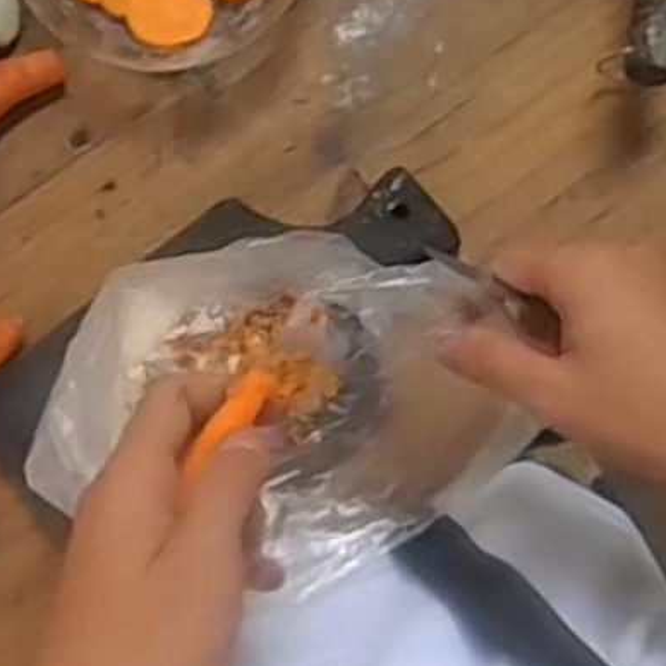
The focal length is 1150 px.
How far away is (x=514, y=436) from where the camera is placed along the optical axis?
1.633ft

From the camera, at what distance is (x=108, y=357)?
0.44 metres

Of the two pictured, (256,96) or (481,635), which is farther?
(256,96)

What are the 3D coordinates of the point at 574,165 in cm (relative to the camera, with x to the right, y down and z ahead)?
(13.4, -9.5, 66.1)

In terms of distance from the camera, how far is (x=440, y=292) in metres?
0.47

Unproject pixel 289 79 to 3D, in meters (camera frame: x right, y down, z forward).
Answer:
(-0.025, -0.145, 0.651)

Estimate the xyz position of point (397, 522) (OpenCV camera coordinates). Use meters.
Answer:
(0.026, 0.081, 0.518)

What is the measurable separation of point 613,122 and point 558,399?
0.947 feet

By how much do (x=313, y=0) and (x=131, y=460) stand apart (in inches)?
14.82

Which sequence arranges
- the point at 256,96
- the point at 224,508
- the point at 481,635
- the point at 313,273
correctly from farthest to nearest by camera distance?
the point at 256,96
the point at 313,273
the point at 481,635
the point at 224,508

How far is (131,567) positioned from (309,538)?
17.5 cm

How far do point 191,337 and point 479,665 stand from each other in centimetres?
22.5

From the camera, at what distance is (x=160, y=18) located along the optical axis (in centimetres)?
62.4

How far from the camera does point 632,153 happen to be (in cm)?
67.6

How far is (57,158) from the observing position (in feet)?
2.06

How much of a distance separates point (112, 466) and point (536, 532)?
23.4 cm

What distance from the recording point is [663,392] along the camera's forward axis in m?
0.42

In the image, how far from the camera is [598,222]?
660mm

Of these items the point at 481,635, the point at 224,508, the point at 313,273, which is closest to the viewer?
the point at 224,508

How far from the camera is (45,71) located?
0.61 m

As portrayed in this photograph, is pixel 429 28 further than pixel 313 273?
Yes

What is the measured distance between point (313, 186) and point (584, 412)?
256mm
